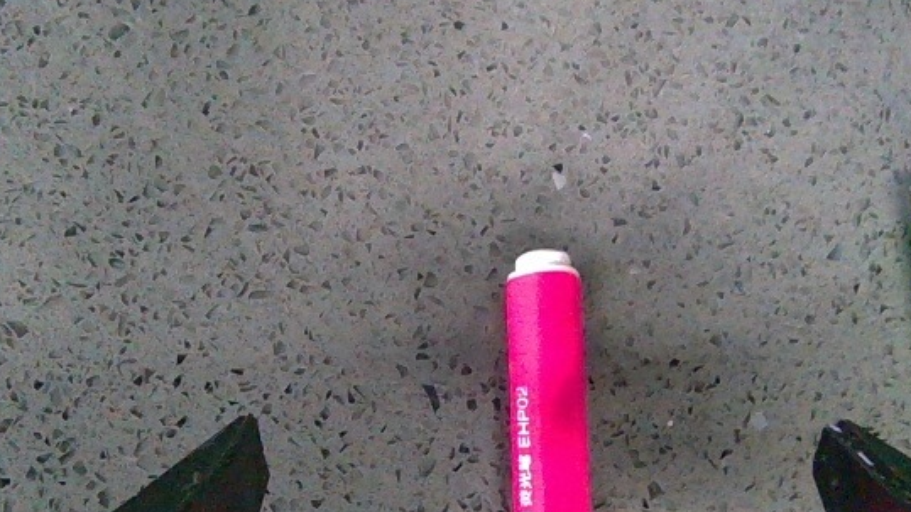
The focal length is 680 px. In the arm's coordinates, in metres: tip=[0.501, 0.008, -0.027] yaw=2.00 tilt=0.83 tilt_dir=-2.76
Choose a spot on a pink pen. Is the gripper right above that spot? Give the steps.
Pink pen: pixel (548, 396)
Spot straight below the gripper: (502, 450)
Offset right in the image ≈ 0.009 m
Offset up in the image ≈ 0.009 m
Image right, in the arm's axes = (cos(yaw), sin(yaw)) = (cos(2.00), sin(2.00)) = (-0.416, 0.909)
Image up, in the arm's axes = (-sin(yaw), cos(yaw)) = (-0.909, -0.416)
Move = offset right × image right + offset up × image up = 0.009 × (-0.416, 0.909) + 0.009 × (-0.909, -0.416) = (-0.012, 0.004) m
New position = tip + move = (0.501, 0.008) + (-0.012, 0.004) = (0.489, 0.012) m
Distance to move = √((-0.012)² + 0.004²) = 0.013 m
Lined up (within 0.02 m)? 0.013 < 0.02, so yes
